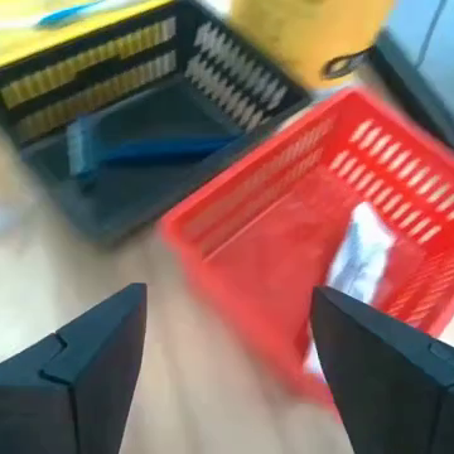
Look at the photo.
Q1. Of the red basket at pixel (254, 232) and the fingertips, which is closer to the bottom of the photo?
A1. the fingertips

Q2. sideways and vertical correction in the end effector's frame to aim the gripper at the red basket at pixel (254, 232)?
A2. right: 0.021 meters, down: 0.029 meters

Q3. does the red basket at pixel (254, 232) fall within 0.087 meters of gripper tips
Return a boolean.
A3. false

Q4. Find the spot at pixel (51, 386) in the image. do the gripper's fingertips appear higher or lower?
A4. higher

